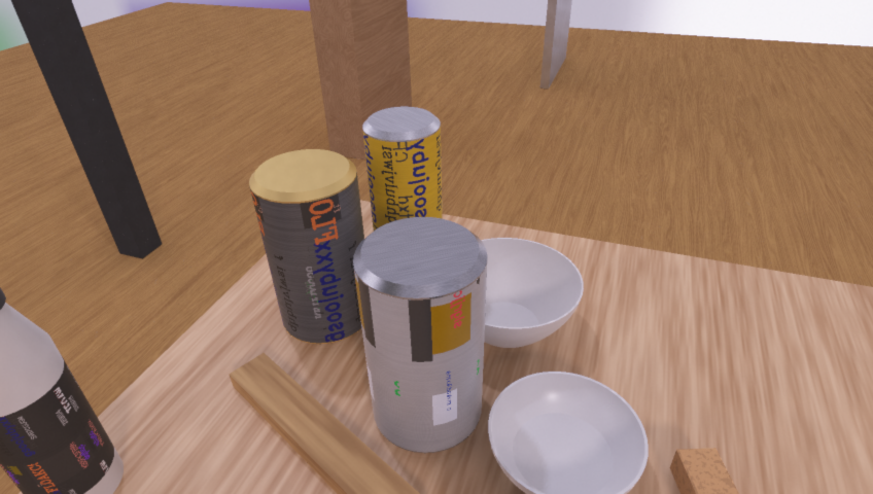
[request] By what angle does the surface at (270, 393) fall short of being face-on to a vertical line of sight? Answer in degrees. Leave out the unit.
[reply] 0
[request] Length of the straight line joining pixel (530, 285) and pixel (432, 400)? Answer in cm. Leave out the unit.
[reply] 16
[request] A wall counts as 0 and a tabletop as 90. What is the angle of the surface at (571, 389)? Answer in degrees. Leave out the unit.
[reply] 30
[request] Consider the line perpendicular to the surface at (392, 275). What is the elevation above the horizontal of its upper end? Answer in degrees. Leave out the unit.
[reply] 90
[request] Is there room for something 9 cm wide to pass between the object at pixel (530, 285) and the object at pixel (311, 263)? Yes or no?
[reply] no
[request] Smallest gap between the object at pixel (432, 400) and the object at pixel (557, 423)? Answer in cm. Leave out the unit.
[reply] 1
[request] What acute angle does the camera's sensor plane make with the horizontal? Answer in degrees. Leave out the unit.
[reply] 55
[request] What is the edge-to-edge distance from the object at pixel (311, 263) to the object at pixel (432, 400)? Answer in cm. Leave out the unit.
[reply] 5
